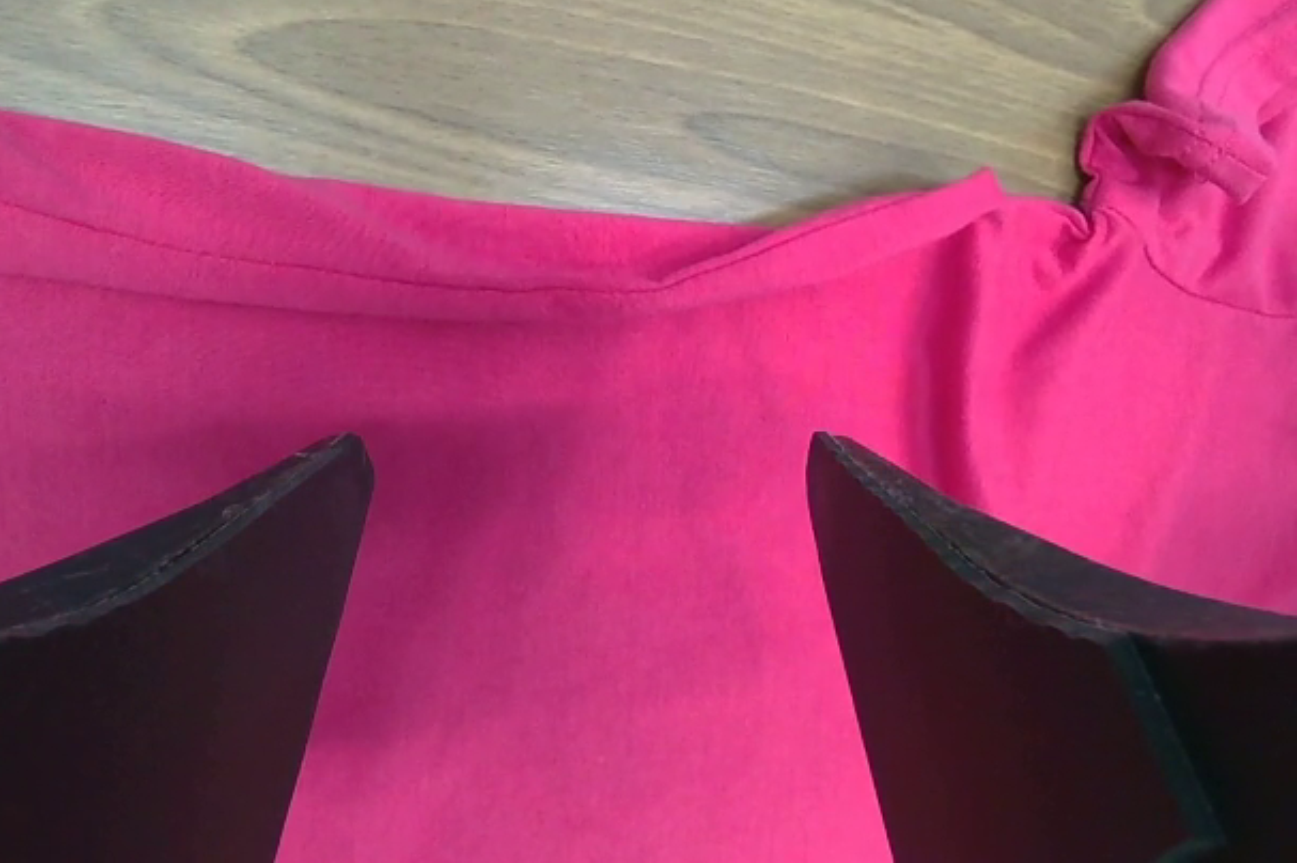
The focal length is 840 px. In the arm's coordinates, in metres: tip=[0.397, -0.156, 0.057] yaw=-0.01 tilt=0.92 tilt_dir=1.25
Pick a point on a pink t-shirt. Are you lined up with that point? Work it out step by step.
Pink t-shirt: pixel (586, 669)
Spot straight below the gripper: (526, 431)
Gap right in the image ≈ 0.015 m
Gap up in the image ≈ -0.057 m
Image right, in the arm's axes = (cos(yaw), sin(yaw)) = (cos(-0.01), sin(-0.01)) = (1.000, -0.010)
Image up, in the arm's axes = (-sin(yaw), cos(yaw)) = (0.010, 1.000)
Move = gap right · image right + gap up · image up = 0.015 · (1.000, -0.010) + (-0.057) · (0.010, 1.000) = (0.014, -0.057) m
New position = tip + move = (0.397, -0.156) + (0.014, -0.057) = (0.411, -0.213) m
Length of the move = √(0.014² + (-0.057)²) = 0.059 m
Lined up (within 0.02 m)? 0.059 ≥ 0.02, so no
